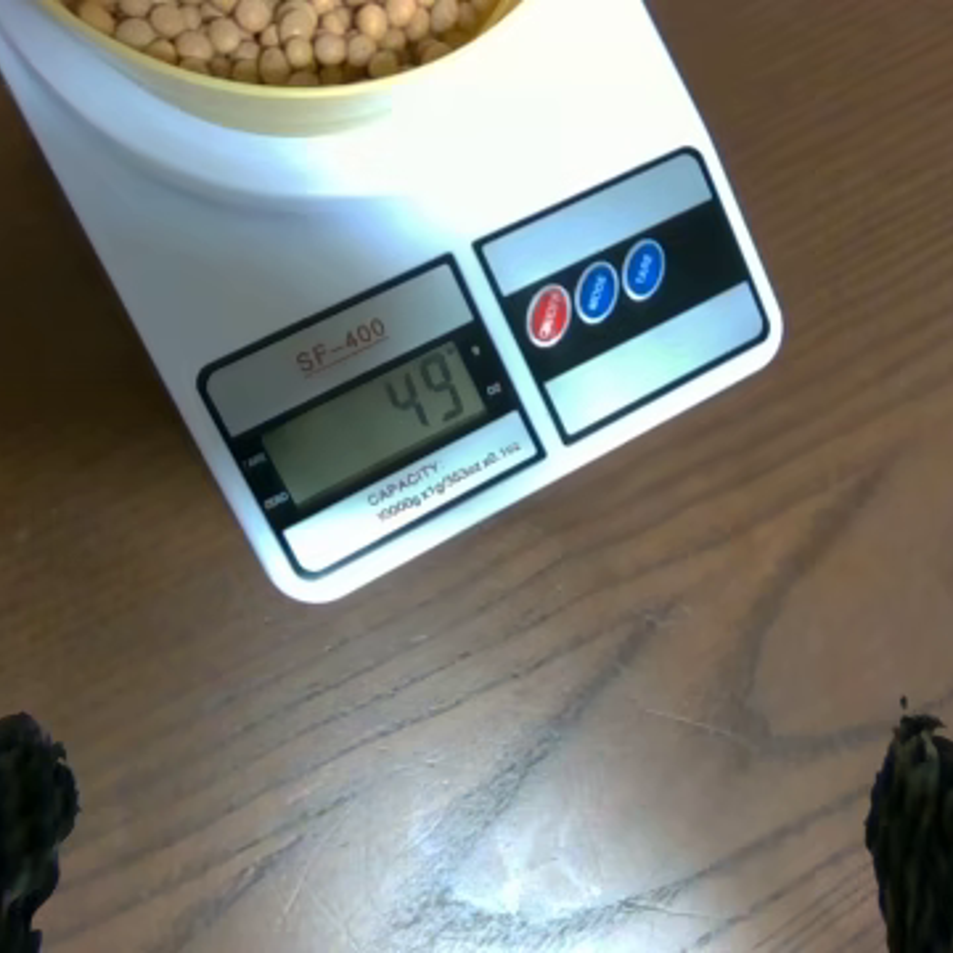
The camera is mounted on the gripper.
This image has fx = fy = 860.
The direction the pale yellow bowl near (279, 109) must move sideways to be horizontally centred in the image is right.
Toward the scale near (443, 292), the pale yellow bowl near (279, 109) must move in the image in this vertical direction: down.
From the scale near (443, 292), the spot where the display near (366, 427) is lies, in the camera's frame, 0.018 meters left, 0.033 meters down and 0.003 meters back.
